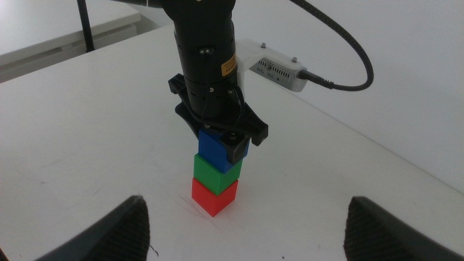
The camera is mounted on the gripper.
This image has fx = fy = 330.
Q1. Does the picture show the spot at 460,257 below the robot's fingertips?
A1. yes

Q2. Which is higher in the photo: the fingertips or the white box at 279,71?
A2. the white box at 279,71

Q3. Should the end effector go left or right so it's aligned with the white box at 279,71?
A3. right

